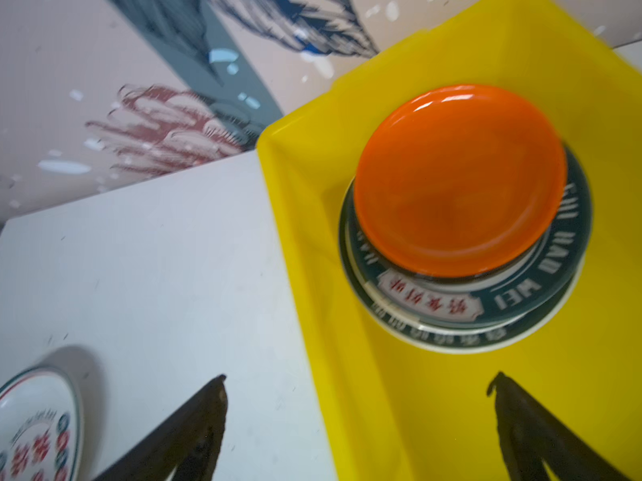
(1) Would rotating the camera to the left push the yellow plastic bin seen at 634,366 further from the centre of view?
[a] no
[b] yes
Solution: b
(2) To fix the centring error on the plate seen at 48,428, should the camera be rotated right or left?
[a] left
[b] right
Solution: a
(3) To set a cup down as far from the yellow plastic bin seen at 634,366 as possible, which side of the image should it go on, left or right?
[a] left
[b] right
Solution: a
